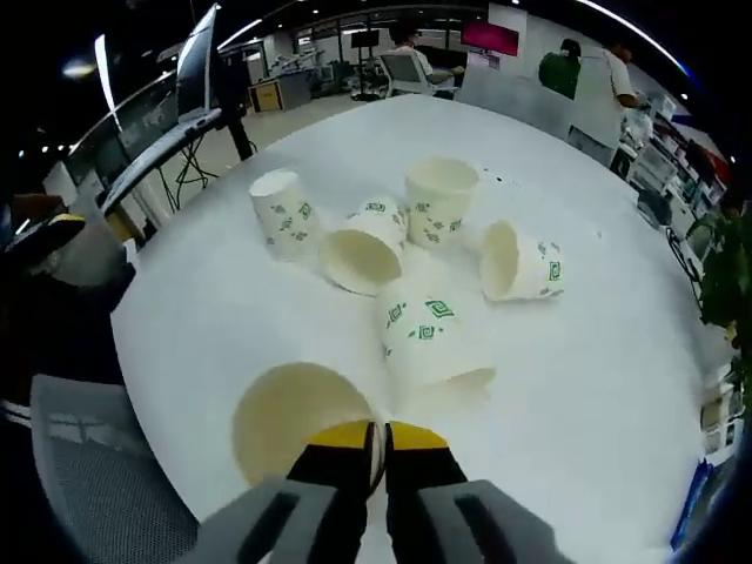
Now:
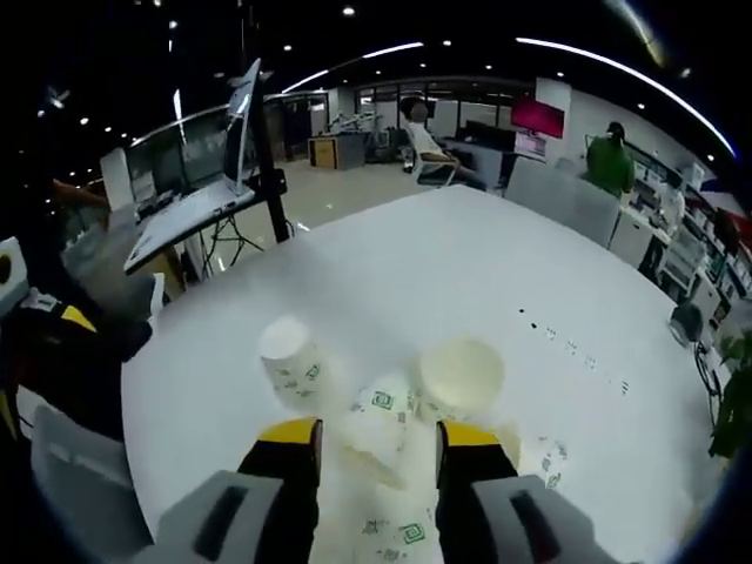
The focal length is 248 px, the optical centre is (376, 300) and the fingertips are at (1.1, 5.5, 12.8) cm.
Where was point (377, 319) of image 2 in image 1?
[353, 181]
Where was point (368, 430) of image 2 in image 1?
[369, 225]
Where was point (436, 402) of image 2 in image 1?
[426, 197]
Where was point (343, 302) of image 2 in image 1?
[318, 177]
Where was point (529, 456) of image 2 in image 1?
[524, 238]
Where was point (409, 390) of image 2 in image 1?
[397, 203]
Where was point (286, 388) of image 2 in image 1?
[281, 232]
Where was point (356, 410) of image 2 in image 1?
[352, 216]
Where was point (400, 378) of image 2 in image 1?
[387, 197]
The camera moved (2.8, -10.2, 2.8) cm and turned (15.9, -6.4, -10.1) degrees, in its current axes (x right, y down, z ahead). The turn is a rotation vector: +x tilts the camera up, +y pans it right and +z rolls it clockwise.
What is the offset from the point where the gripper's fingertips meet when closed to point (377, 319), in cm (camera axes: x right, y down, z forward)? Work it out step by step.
In image 1: (353, 181)
Lens distortion: too large to triangulate
Estimated depth ≈ 34.8 cm
Right of the camera ≈ 0.1 cm
Down from the camera ≈ 2.5 cm
Offset = (right, down, depth) - fingertips = (0.1, 2.5, 34.8) - (1.1, 5.5, 12.8) = (-1.0, -3.0, 22.0) cm
Would the fingertips close on that exact spot? no
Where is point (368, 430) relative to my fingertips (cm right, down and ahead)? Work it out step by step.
In image 1: (369, 225)
Lens distortion: too large to triangulate
Estimated depth ≈ 17.0 cm
Right of the camera ≈ -0.6 cm
Down from the camera ≈ 9.8 cm
Offset = (right, down, depth) - fingertips = (-0.6, 9.8, 17.0) - (1.1, 5.5, 12.8) = (-1.7, 4.3, 4.2) cm
Would the fingertips close on that exact spot? no
